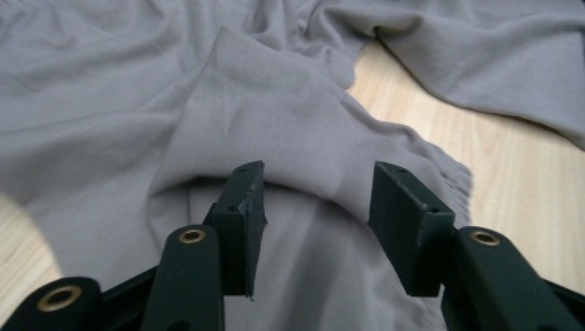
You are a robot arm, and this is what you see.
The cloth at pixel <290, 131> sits 176 mm from the camera.
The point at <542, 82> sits 226 mm from the camera.
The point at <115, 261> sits 141 mm from the camera.
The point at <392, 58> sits 223 mm from the camera.
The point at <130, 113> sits 179 mm from the camera.
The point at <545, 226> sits 170 mm from the camera.
